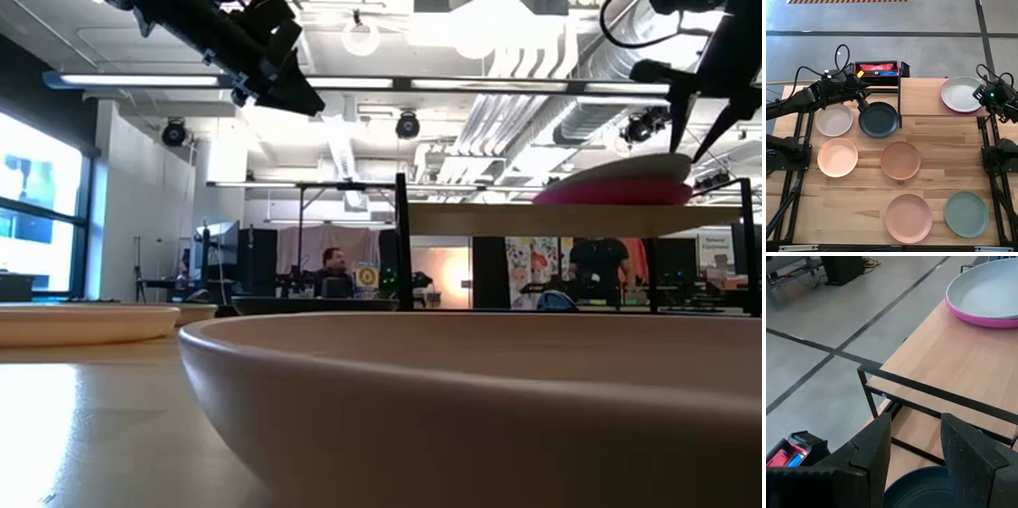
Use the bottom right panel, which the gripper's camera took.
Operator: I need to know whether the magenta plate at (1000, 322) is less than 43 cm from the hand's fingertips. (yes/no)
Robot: yes
